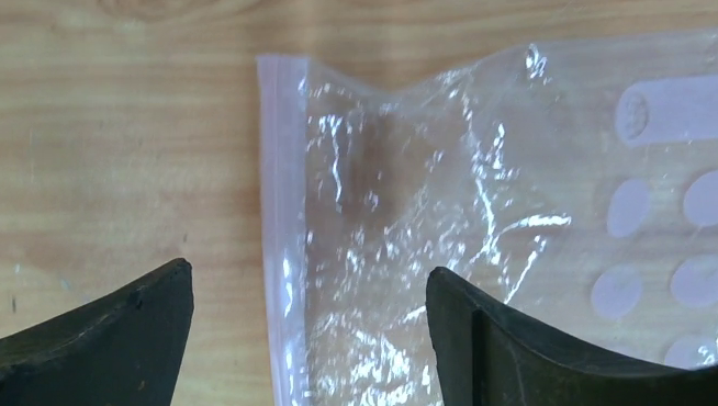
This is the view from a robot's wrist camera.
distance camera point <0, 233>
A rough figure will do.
0.18 m
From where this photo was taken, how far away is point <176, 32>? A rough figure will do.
0.17 m
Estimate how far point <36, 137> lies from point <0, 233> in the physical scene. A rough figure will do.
0.04 m
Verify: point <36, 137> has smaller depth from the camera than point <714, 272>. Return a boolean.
true
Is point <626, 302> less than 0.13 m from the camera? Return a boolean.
false
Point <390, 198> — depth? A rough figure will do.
0.20 m
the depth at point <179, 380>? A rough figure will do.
0.21 m
